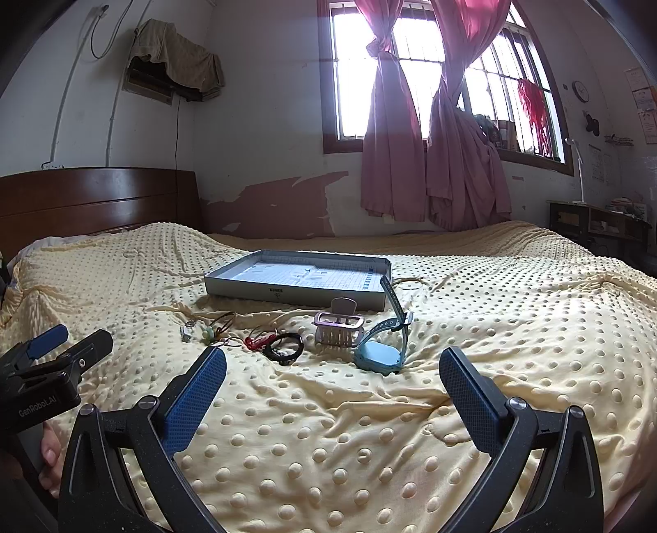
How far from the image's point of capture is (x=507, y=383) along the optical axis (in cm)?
13.9

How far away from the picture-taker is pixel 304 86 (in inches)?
47.15

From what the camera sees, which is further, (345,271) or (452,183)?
(452,183)

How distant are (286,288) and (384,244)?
0.87 m

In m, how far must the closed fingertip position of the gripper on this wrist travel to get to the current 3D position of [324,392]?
0.09

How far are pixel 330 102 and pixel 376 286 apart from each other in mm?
1265

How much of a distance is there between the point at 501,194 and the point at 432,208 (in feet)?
1.43

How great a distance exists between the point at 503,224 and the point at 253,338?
1331mm

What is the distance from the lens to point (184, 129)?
1217 millimetres

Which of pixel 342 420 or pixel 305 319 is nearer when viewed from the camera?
pixel 342 420

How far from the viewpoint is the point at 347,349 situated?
0.29 meters

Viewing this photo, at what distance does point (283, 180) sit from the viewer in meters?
1.38

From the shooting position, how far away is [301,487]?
0.375ft

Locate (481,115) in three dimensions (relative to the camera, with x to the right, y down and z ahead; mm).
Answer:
(932, -999, 1109)

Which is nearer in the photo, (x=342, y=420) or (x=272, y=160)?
(x=342, y=420)

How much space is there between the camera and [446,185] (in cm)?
117.6

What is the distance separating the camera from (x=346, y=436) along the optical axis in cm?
14.9

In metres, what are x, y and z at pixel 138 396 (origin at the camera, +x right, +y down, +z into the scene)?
(-0.184, 0.115, 0.171)

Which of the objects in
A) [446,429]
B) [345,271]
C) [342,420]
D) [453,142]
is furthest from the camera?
[453,142]

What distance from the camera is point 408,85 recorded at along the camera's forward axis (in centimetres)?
108.5

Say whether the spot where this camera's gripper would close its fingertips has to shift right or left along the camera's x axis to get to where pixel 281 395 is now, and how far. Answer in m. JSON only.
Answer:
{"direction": "left", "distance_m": 0.042}

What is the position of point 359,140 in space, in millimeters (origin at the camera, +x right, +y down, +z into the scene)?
(166, -761, 1261)

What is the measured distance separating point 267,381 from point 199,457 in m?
0.10

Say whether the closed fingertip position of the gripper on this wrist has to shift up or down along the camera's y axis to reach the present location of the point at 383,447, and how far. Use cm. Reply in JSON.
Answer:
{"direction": "down", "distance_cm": 7.7}

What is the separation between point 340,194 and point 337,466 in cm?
136.2

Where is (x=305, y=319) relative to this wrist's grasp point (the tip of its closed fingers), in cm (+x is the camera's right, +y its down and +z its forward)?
(-3.6, 2.4, 22.2)

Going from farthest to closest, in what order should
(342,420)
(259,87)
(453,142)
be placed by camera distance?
(259,87), (453,142), (342,420)
